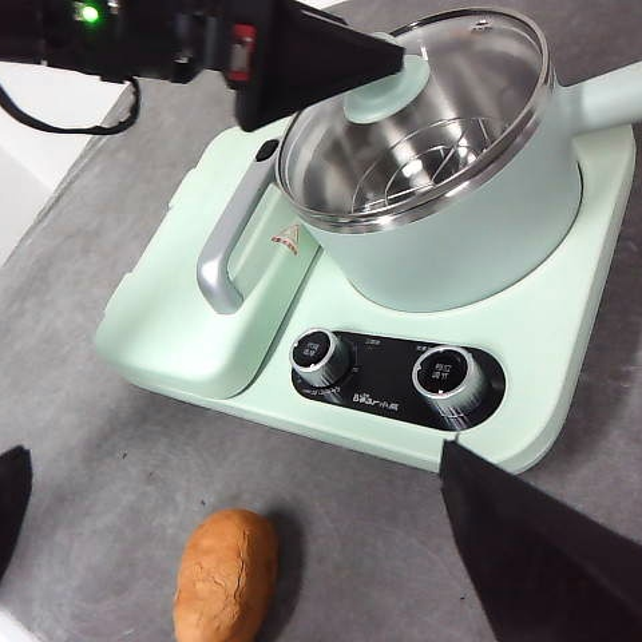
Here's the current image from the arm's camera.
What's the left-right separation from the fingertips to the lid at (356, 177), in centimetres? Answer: right: 7.4cm
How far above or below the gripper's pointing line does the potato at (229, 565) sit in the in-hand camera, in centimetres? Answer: down: 19.5cm
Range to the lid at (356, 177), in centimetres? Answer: 36.9cm
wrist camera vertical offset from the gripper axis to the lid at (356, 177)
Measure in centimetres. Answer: up: 2.0cm
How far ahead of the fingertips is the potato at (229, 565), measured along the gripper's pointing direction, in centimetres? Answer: 17.9cm
